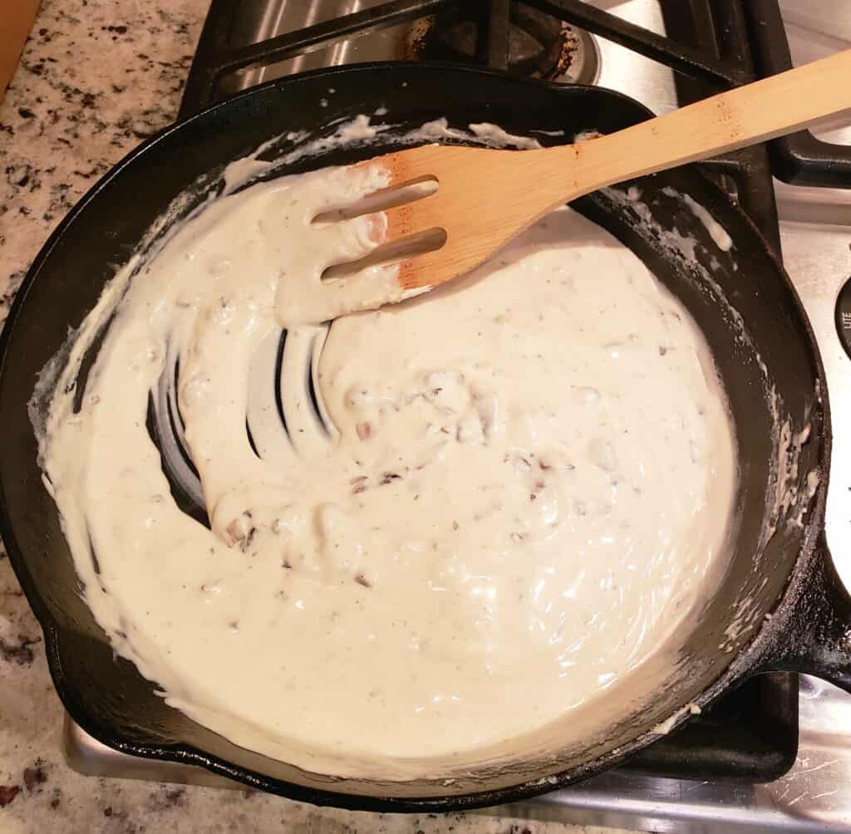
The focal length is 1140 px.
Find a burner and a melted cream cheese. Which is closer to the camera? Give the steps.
Burner: pixel (525, 44), depth ≈ 48.3 cm
Melted cream cheese: pixel (409, 488), depth ≈ 42.5 cm
Depths: 42.5 < 48.3
Closer to the camera: melted cream cheese
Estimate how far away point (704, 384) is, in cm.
46.3
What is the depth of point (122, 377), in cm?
44.6
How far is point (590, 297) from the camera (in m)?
0.468
